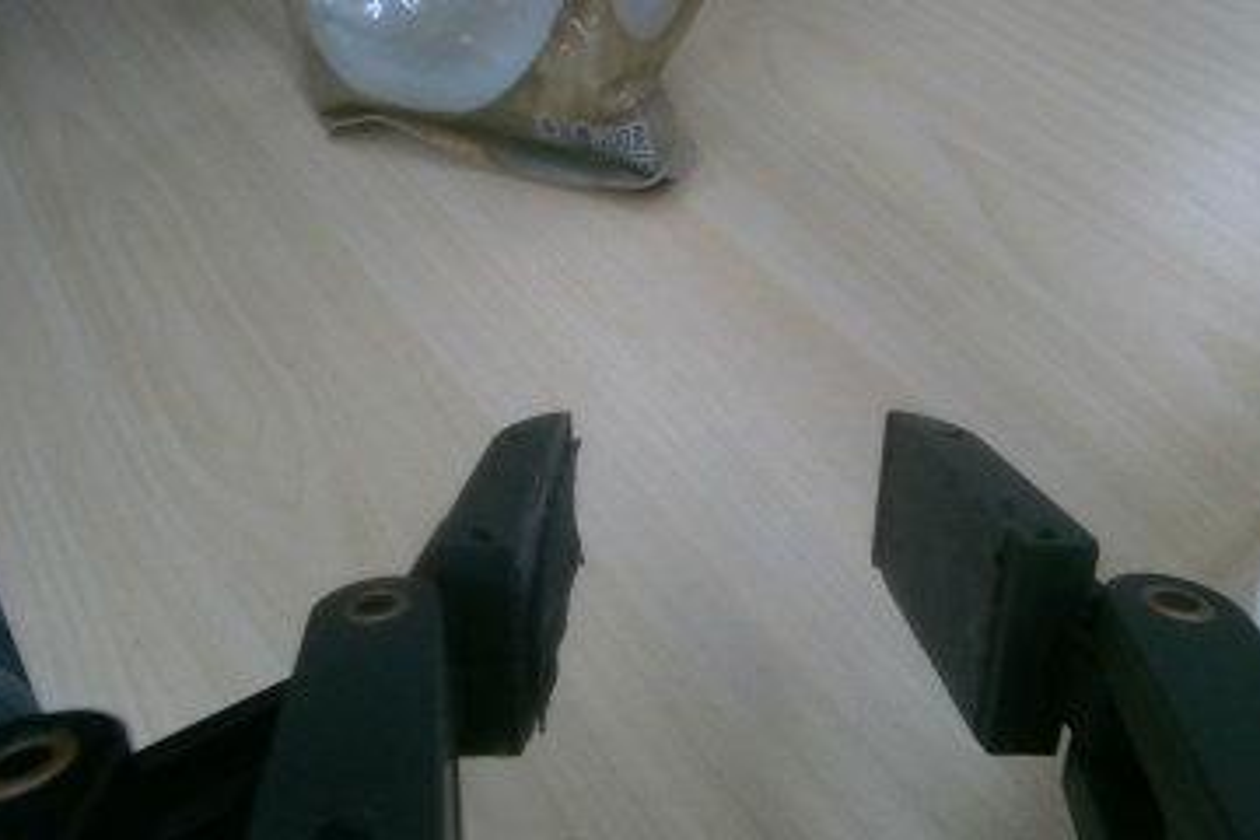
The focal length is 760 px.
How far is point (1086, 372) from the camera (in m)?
0.180
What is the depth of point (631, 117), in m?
0.217
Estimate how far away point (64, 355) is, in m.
0.203
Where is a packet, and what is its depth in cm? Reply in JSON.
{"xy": [516, 78], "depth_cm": 21.8}
